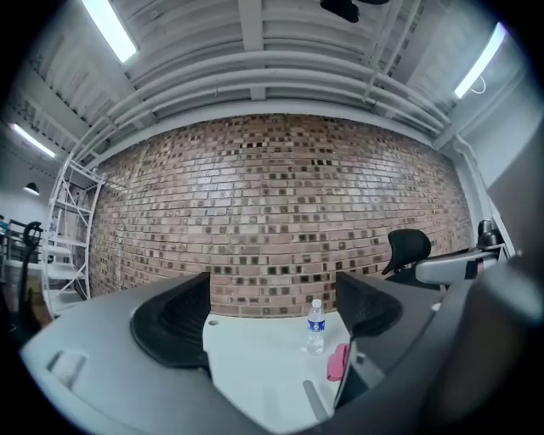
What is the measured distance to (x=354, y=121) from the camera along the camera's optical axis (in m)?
1.00

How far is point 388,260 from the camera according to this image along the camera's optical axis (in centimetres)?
67.3

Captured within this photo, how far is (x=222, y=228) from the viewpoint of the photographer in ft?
2.43

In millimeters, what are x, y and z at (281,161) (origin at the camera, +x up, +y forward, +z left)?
(370, 857, -59)

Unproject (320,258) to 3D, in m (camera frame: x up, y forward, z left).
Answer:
(-0.256, 0.693, -0.269)

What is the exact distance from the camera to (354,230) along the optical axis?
73.1 centimetres

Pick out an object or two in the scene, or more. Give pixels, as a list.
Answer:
- handle (314, 399)

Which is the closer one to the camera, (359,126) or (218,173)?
(218,173)

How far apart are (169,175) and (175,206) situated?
0.31 metres

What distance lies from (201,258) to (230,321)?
0.40 meters

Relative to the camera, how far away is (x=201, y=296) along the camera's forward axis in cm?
6.8

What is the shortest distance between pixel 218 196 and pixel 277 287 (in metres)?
0.66

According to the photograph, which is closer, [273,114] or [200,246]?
[200,246]

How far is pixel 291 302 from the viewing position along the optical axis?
0.63m

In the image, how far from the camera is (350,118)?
1003mm

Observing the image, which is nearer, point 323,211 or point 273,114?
point 323,211

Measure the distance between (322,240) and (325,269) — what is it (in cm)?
16.9

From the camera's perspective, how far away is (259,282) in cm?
66.1
